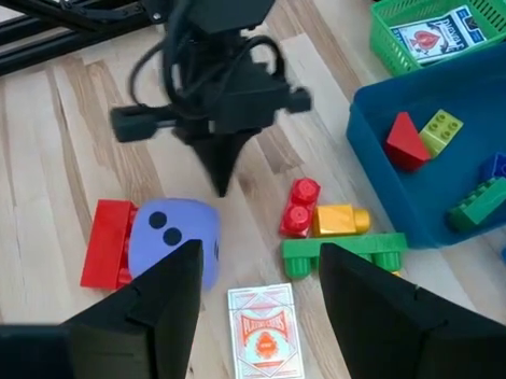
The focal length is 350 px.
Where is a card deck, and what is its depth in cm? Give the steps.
Location: (267, 354)
Edge pixels: (232, 338), (297, 331)
Size in pixels = √((297 - 232)² + (338 - 331)²) = 65 px
Real size ≈ 6.5 cm
Depth = focal length × real size / size in pixels = 350 × 6.5 / 65 = 35.0 cm
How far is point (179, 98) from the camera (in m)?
0.249
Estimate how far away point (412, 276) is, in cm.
37.6
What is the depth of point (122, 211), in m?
0.381
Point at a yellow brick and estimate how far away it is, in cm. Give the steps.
Location: (341, 220)
Edge pixels: (314, 221), (370, 218)
Size in pixels = √((370 - 314)² + (221 - 218)²) = 56 px
Real size ≈ 6.0 cm
Depth = focal length × real size / size in pixels = 350 × 6.0 / 56 = 37.5 cm
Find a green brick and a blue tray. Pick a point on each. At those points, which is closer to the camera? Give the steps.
Green brick: at (473, 209), depth ≈ 36.5 cm
Blue tray: at (502, 87), depth ≈ 44.8 cm
Comparison: 36.5 < 44.8
Answer: green brick
